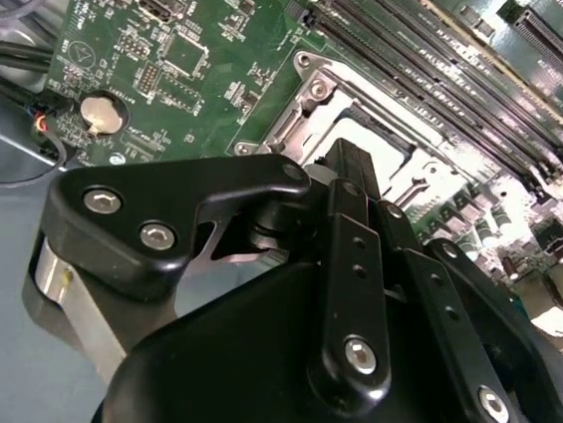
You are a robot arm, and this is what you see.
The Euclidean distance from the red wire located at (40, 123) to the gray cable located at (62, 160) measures 23 mm.
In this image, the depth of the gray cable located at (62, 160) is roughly 196 mm.
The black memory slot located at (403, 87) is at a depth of 177 mm.
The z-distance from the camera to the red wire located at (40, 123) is 179 mm.
